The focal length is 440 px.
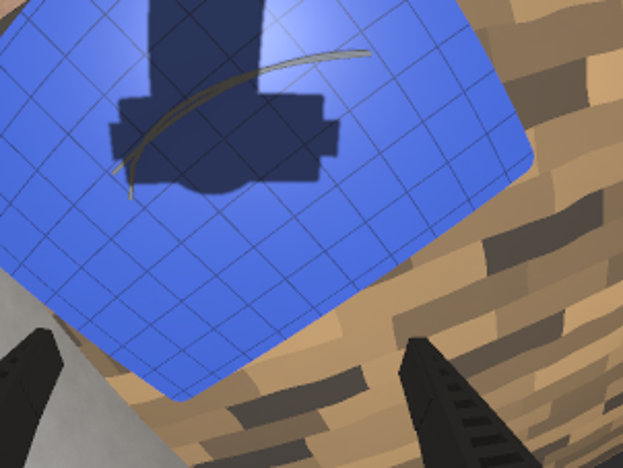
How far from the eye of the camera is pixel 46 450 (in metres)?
0.563

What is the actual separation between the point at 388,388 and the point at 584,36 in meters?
0.461

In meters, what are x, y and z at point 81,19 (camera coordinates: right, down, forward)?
(-0.174, -0.172, 0.285)

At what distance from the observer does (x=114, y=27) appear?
0.294 meters

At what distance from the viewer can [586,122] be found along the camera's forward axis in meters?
0.394

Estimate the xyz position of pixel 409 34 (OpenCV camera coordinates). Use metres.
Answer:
(0.083, -0.164, 0.333)

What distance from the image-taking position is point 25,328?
641mm

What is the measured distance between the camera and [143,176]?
0.356 metres

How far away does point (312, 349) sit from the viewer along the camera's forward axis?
47.7 cm

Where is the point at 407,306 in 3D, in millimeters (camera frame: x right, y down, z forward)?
(105, 77, 467)

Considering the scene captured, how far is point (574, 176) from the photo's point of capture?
422mm

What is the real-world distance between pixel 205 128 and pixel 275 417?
370 mm

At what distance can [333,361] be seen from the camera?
1.612 ft

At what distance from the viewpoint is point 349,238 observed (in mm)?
415
